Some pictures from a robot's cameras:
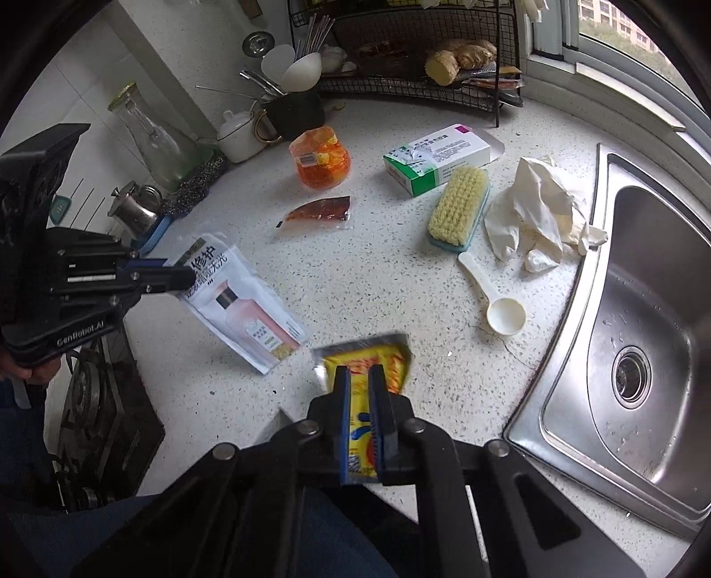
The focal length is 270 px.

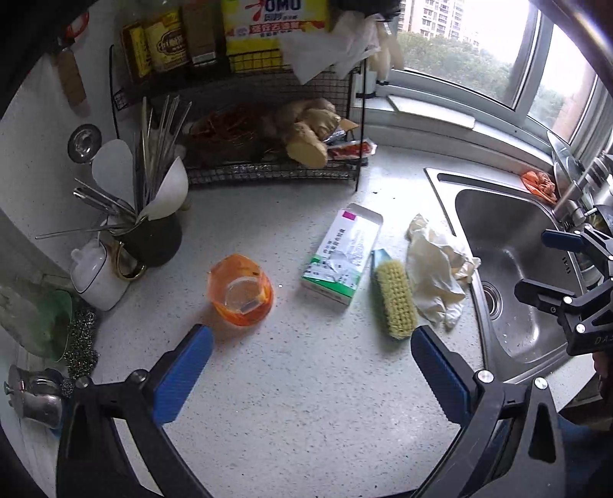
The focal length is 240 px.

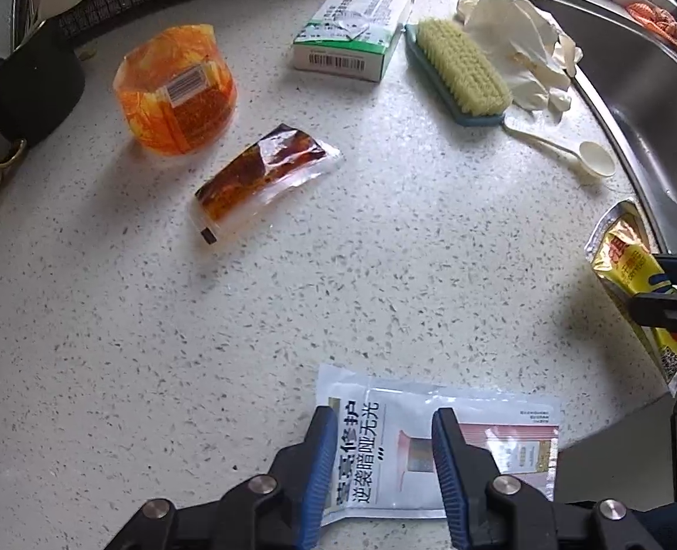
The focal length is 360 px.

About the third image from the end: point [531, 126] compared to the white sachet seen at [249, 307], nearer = the white sachet seen at [249, 307]
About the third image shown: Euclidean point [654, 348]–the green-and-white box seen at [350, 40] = 23.4cm
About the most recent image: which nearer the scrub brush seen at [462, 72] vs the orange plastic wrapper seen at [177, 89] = the orange plastic wrapper
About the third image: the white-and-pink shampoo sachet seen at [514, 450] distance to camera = 12.8cm
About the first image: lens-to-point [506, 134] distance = 28.5cm
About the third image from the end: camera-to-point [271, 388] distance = 23.7cm
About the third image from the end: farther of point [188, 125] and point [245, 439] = point [188, 125]
